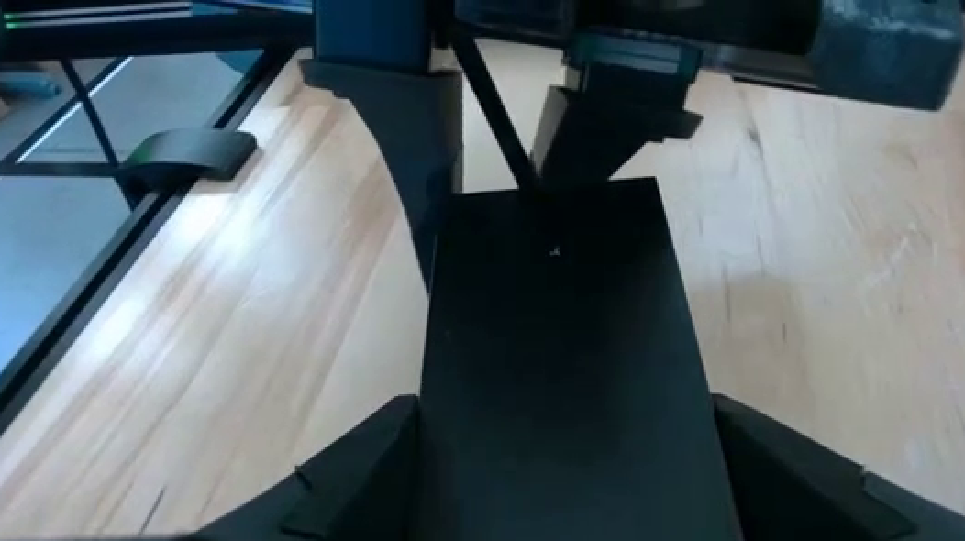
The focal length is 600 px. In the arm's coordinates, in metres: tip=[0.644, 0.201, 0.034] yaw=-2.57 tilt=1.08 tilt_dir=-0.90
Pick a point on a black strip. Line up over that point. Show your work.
Black strip: pixel (8, 395)
Spot straight below the gripper: (568, 432)
Offset right in the picture ≈ -0.178 m
Offset up in the picture ≈ 0.049 m
Picture right, in the arm's axes = (cos(yaw), sin(yaw)) = (cos(-2.57), sin(-2.57)) = (-0.841, -0.541)
Picture up, in the arm's axes = (-sin(yaw), cos(yaw)) = (0.541, -0.841)
Move = offset right * picture right + offset up * picture up = -0.178 * (-0.841, -0.541) + 0.049 * (0.541, -0.841) = (0.176, 0.055) m
Goal = tip + move = (0.644, 0.201) + (0.176, 0.055) = (0.820, 0.256) m
Length of the move = sqrt(0.176^2 + 0.055^2) = 0.184 m
Lined up to begin with (within 0.02 m)? 0.184 >= 0.02, so no
